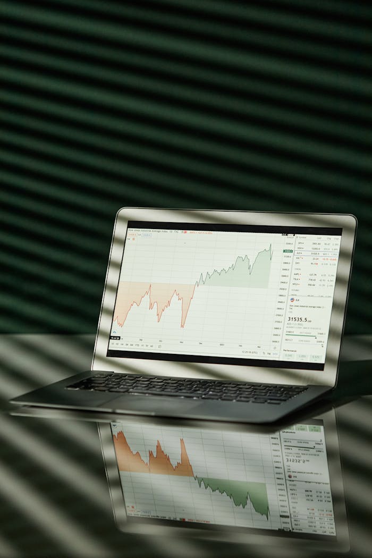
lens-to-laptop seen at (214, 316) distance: 1.24 m
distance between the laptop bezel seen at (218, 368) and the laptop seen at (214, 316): 0.07 m
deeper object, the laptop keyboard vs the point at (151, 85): the point at (151, 85)
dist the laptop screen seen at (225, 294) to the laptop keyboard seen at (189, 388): 0.16 m
